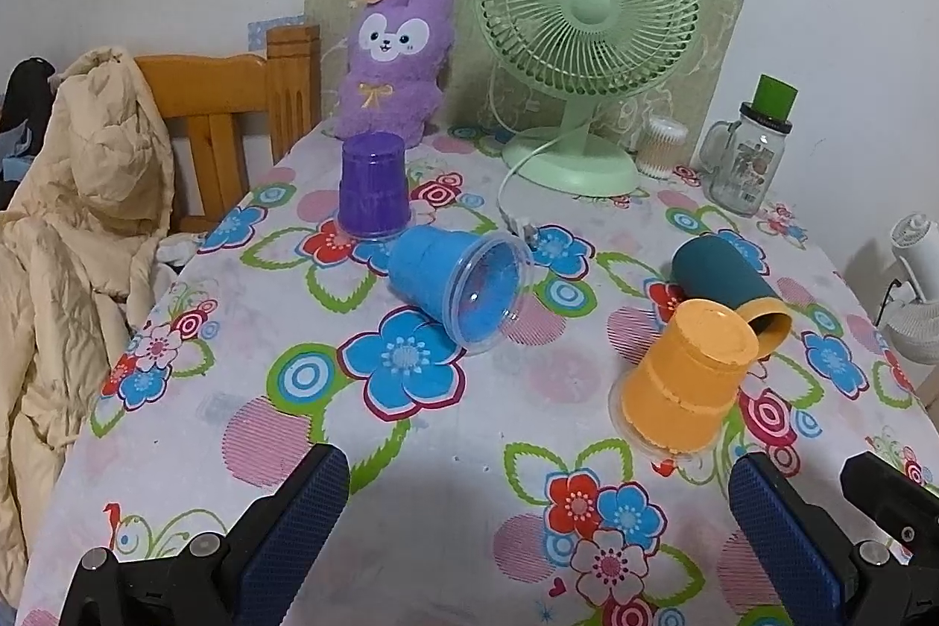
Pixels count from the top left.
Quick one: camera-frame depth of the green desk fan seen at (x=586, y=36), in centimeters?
35.4 cm
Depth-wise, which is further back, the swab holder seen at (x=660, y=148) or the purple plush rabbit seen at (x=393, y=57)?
The swab holder
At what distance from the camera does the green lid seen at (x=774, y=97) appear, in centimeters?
46.2 cm
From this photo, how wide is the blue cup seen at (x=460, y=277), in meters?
0.093 m
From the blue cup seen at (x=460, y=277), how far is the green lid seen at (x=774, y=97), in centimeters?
46.2 cm
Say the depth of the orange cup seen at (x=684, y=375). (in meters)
0.237 m
